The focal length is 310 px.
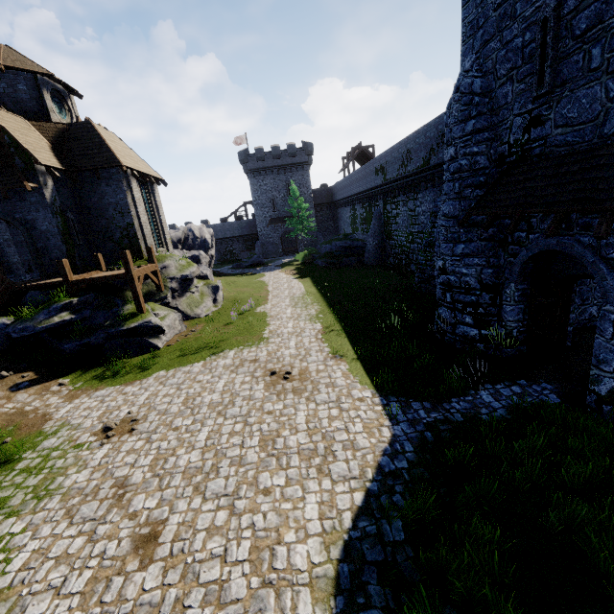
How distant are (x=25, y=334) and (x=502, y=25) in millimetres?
20473

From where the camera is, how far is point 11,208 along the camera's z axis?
53.8ft

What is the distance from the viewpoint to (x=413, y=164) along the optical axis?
21547mm

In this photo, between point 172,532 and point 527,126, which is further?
point 527,126

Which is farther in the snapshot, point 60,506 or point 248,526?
point 60,506

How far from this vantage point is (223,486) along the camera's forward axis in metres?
6.78

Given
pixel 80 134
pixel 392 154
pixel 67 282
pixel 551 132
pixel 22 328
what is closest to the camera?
pixel 551 132

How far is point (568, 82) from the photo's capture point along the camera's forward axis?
7.41 metres

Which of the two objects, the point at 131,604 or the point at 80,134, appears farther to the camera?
the point at 80,134

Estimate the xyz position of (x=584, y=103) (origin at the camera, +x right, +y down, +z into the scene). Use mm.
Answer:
(6432, -4721, 7109)

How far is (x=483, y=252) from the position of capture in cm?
1100

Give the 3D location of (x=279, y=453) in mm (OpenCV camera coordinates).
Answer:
(-672, 3597, 7547)

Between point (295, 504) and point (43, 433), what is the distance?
885 centimetres

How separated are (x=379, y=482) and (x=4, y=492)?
902cm

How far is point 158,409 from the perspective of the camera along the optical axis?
1019cm

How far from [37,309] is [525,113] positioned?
65.4ft

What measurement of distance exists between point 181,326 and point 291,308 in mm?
6708

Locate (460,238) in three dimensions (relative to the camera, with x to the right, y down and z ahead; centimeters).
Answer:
(574, -256, 1145)

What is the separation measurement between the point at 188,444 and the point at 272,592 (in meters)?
4.50

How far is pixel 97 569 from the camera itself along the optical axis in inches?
213

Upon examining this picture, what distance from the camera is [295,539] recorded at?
5512 millimetres

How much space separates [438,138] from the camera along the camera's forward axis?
18.0 metres

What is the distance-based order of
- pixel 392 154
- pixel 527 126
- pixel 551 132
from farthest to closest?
pixel 392 154
pixel 527 126
pixel 551 132
